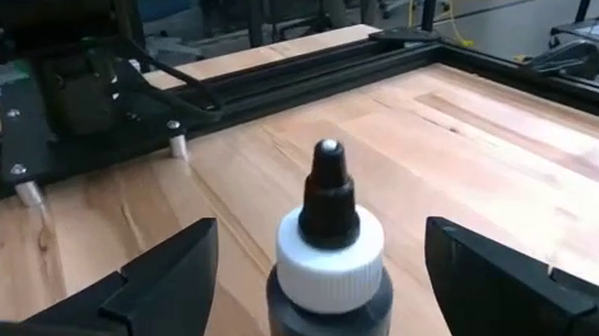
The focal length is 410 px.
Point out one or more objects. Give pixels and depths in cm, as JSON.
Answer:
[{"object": "black bottle", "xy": [328, 283], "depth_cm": 9.6}]

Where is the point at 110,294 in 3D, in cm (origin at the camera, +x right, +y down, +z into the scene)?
(-3.0, 2.0, 6.5)

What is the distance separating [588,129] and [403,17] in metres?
3.340

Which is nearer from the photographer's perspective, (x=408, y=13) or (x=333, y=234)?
(x=333, y=234)

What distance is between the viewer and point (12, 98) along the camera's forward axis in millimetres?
359

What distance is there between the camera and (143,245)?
237 mm

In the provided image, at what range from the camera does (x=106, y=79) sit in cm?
29.0

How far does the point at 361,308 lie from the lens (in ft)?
0.335

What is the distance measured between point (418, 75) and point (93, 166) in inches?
12.64

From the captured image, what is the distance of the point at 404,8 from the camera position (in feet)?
11.377

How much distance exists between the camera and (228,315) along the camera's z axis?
19.6cm

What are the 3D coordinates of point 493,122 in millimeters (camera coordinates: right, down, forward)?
(160, -37, 343)

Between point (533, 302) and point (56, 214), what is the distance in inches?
10.86

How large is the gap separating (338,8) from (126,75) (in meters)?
2.469

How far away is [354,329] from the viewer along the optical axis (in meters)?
0.102

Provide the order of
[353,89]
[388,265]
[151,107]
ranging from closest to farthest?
1. [388,265]
2. [151,107]
3. [353,89]

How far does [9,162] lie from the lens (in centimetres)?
27.0

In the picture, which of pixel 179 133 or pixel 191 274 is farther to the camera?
pixel 179 133
